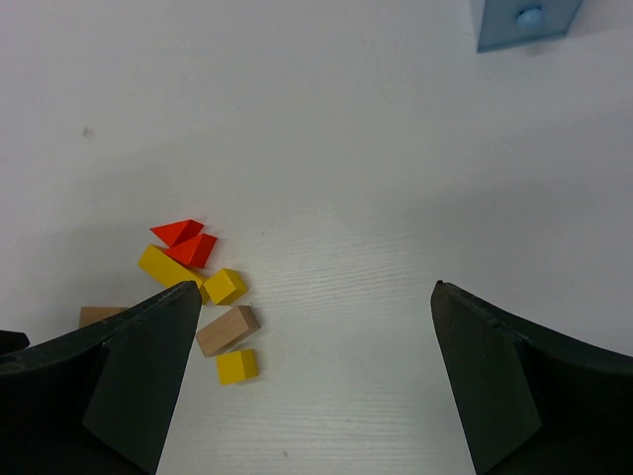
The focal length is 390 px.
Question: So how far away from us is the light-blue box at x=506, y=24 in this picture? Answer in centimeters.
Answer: It's 31.5 cm away.

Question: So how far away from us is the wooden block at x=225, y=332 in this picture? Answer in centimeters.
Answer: It's 34.0 cm away.

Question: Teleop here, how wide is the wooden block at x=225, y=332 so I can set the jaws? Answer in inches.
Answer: Best guess: 1.1 in.

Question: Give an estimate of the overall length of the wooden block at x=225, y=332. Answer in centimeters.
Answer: It comes to about 5.4 cm.

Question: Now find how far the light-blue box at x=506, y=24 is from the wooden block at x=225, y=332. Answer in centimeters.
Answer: I get 34.9 cm.

